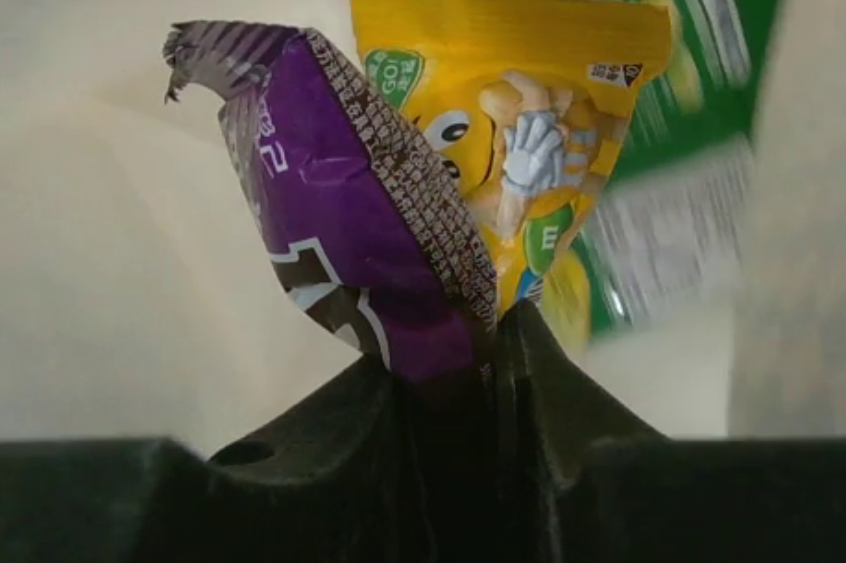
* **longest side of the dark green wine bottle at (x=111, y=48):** No dark green wine bottle in this image.
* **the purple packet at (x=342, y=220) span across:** 2.8 cm.
